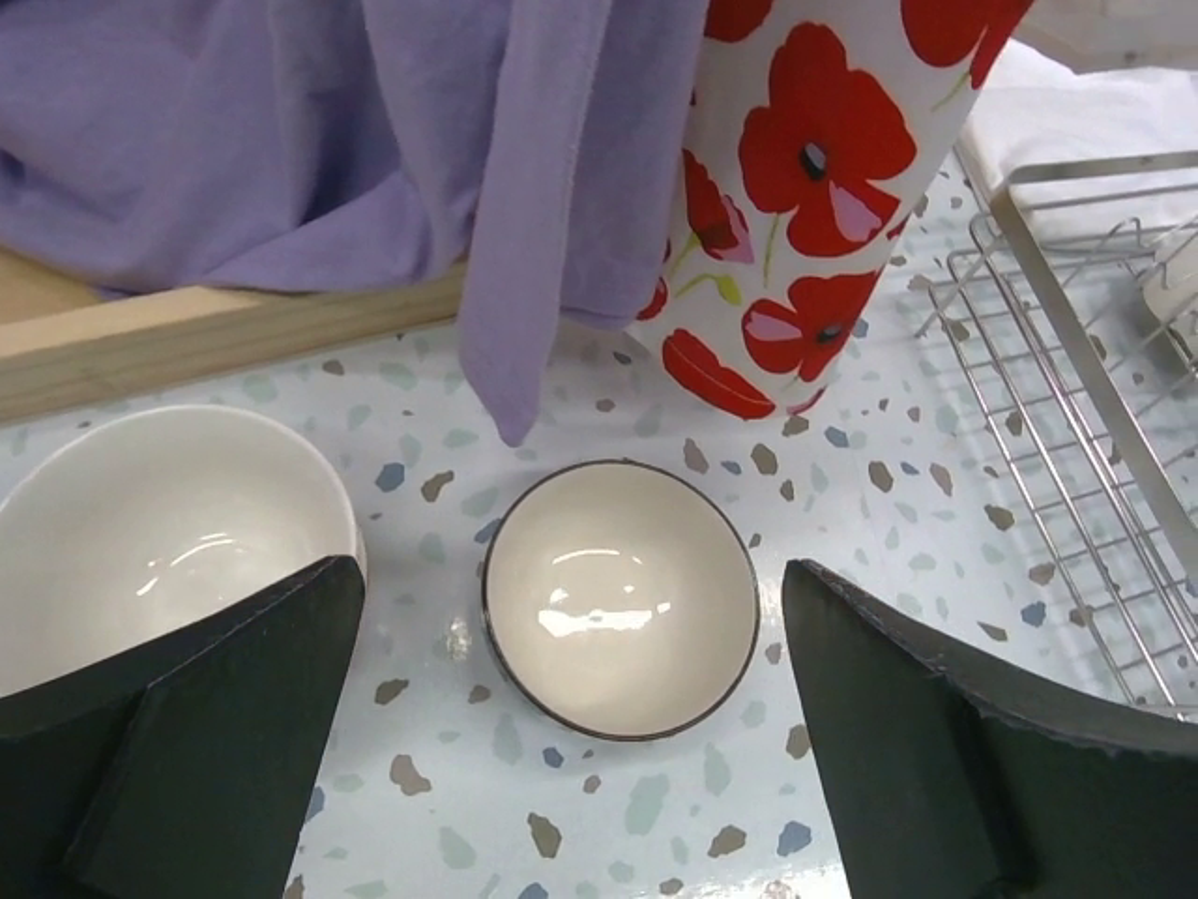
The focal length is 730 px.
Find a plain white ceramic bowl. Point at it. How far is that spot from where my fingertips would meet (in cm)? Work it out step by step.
Where the fingertips would meet: at (570, 576), depth: about 14.8 cm
Plain white ceramic bowl: at (622, 613), depth: about 35.0 cm
Forward = object depth - fingertip depth = 35.0 - 14.8 = 20.2 cm
Right of the fingertips: about 1.4 cm
Down from the fingertips: about 5.1 cm
Total distance = sqrt(forward^2 + right^2 + down^2) = sqrt(20.2^2 + 1.4^2 + 5.1^2) = 20.9 cm
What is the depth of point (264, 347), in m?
0.344
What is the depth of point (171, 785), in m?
0.083
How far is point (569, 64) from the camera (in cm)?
13.4
